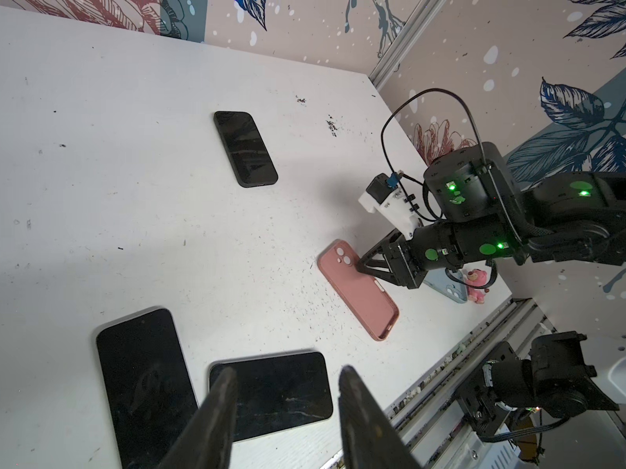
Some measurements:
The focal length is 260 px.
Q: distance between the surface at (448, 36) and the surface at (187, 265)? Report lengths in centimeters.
About 82.9cm
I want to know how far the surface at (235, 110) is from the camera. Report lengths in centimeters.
About 48.8cm
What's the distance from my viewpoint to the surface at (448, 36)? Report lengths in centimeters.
About 71.7cm
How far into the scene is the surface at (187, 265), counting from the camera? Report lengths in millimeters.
About 320mm
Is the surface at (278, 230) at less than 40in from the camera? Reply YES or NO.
YES
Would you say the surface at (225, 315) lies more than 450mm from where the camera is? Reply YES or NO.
NO
